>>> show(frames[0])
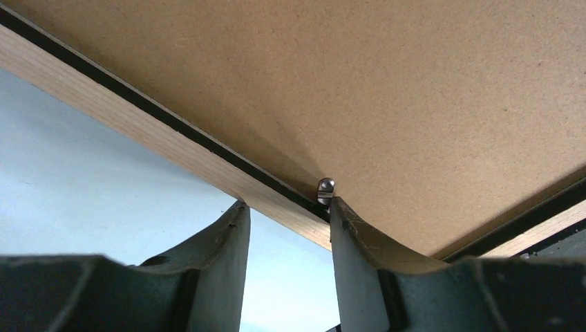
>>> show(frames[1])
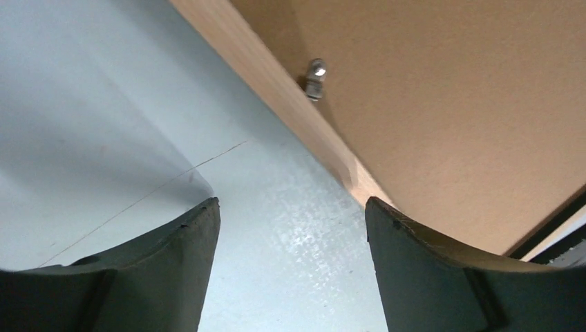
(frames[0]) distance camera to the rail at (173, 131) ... 11.4 cm
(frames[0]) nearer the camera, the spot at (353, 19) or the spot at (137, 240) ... The spot at (353, 19)
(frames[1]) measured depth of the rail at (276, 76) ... 12.7 cm
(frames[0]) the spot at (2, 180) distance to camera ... 14.7 cm
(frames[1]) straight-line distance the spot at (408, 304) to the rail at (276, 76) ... 9.9 cm
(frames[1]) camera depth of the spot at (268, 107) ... 13.9 cm
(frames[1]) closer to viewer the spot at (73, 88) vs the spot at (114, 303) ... The spot at (114, 303)
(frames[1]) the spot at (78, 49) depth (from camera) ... 10.3 cm
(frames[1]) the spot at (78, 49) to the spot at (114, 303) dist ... 8.9 cm
